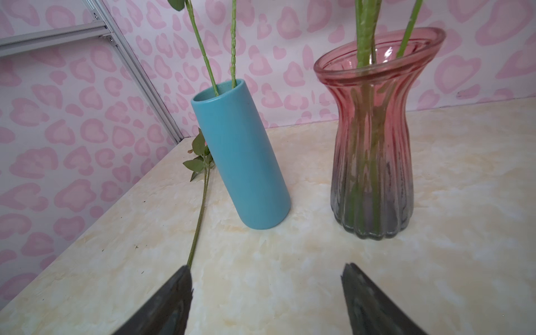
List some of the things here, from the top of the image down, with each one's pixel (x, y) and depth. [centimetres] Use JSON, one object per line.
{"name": "blue cylindrical vase", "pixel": [230, 123], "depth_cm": 22.0}
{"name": "pink glass vase", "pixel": [372, 196], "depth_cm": 21.9}

